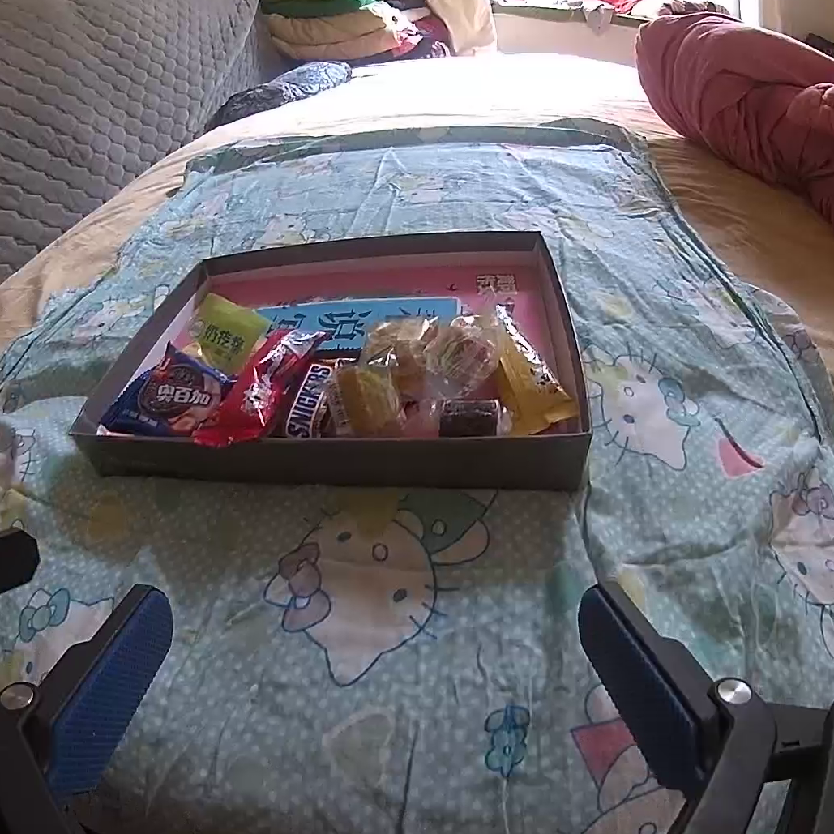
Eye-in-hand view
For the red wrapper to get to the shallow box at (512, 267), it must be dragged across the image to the right.
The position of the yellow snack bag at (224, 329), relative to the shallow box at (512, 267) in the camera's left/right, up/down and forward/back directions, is 21.1 cm left, 6.6 cm down and 5.8 cm back.
